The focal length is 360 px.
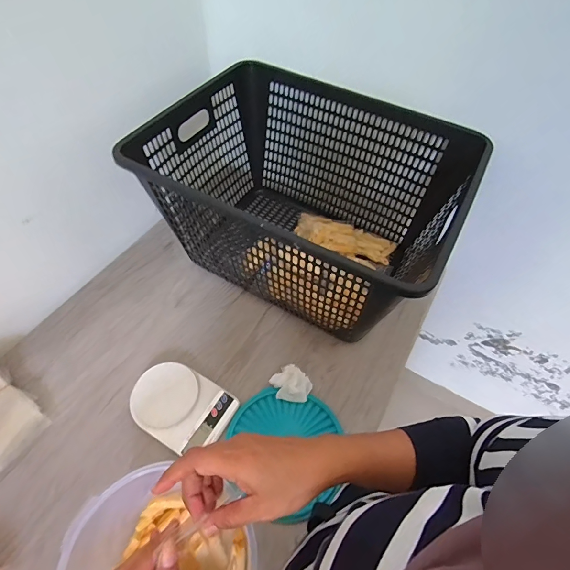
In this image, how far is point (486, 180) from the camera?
0.74 metres

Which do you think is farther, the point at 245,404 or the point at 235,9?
the point at 235,9

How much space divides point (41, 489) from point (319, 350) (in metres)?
0.53

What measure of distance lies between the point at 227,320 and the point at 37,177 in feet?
1.66

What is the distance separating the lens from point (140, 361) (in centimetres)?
70.6

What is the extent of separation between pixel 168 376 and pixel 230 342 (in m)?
0.14

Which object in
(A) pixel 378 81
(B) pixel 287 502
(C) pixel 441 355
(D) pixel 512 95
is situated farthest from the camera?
(C) pixel 441 355

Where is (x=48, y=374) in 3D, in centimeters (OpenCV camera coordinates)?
(-45.6, 17.2, 68.6)

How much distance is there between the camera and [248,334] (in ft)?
2.44

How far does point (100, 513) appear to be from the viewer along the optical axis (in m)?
0.54

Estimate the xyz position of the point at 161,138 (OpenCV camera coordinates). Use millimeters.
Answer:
(-230, -272, 663)

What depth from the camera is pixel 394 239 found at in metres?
0.88

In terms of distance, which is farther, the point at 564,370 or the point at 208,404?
the point at 564,370

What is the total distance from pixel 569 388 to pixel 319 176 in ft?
3.06

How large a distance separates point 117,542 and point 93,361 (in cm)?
31.8

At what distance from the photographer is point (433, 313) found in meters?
1.11

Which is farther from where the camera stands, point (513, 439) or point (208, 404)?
point (208, 404)

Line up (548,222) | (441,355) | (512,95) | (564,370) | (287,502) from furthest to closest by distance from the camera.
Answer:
(441,355), (564,370), (548,222), (512,95), (287,502)

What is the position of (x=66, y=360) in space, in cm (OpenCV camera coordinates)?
(-43.3, 15.0, 70.7)

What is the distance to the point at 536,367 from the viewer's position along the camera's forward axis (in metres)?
1.03

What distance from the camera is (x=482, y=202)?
0.79 m

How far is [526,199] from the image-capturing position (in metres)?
0.69

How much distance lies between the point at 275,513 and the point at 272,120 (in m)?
0.79
